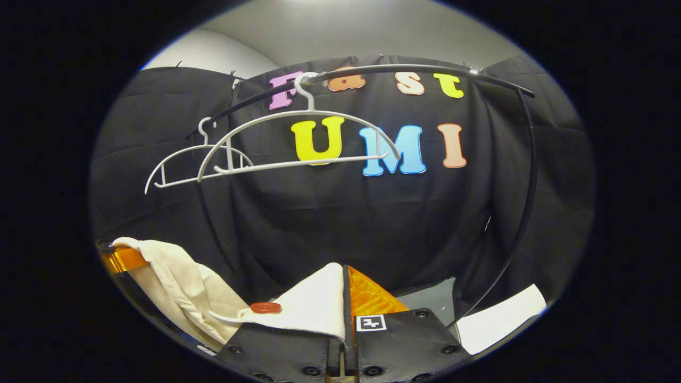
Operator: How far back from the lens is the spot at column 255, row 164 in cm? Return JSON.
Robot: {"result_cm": 100.1}
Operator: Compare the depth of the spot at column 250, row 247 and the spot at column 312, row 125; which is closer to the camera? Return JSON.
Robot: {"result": "spot at column 312, row 125"}
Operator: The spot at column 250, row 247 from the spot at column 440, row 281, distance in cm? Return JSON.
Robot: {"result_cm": 157.2}
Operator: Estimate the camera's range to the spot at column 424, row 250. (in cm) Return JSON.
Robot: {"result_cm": 99.4}
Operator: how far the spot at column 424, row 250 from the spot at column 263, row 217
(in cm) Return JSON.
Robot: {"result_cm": 110.7}
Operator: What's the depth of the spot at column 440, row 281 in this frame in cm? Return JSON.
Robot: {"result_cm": 111.4}
